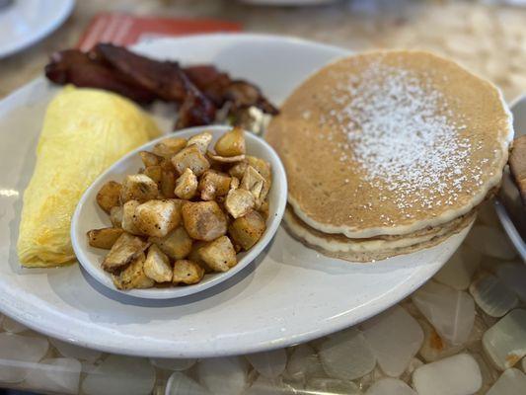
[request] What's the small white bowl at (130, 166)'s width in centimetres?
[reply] 9.5 centimetres
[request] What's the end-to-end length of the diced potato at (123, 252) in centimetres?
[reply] 2.7 centimetres
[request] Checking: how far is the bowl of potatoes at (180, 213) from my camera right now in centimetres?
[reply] 44.2 centimetres
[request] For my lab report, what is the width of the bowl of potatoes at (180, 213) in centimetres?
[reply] 9.0 centimetres
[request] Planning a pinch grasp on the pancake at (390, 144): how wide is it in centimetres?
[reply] 14.7 centimetres
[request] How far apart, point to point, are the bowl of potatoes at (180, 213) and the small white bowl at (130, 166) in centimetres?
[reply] 8.3 centimetres
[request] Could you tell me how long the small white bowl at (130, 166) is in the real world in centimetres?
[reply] 13.5 centimetres
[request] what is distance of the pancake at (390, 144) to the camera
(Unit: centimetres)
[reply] 49.8 centimetres
